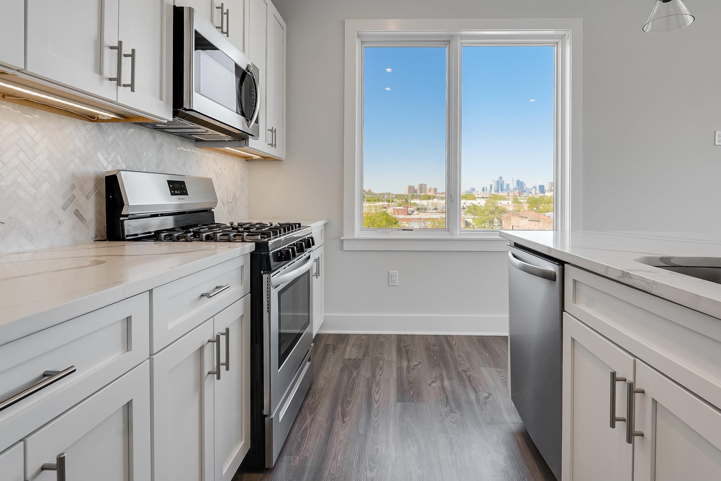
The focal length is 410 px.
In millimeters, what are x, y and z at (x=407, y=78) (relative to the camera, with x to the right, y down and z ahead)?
(378, -1282, 3167)

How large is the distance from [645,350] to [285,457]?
137 cm

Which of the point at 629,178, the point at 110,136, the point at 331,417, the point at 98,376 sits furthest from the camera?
the point at 629,178

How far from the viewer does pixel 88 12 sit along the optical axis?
1.13 meters

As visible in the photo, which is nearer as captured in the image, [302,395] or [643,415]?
[643,415]

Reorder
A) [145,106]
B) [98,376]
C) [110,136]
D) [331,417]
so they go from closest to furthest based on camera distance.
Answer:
1. [98,376]
2. [145,106]
3. [110,136]
4. [331,417]

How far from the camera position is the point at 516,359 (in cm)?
184

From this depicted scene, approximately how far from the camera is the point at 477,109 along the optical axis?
3.16 metres

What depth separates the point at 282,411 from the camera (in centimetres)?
171

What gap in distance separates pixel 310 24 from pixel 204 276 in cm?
251

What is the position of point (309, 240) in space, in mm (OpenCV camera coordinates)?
(-256, -6, 2147)

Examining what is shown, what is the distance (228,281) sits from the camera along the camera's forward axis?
4.61 ft

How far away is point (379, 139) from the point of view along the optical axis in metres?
3.23

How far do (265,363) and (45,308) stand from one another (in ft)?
3.21

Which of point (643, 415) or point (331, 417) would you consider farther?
point (331, 417)

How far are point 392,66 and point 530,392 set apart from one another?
8.27 ft

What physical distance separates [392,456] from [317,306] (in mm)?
1361

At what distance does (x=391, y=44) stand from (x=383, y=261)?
1704mm

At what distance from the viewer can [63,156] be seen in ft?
4.83

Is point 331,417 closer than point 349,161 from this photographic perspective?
Yes

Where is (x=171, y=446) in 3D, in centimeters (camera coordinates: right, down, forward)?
(-46, 50, 108)

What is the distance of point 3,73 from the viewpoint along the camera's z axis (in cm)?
99

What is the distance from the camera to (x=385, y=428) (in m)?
1.90
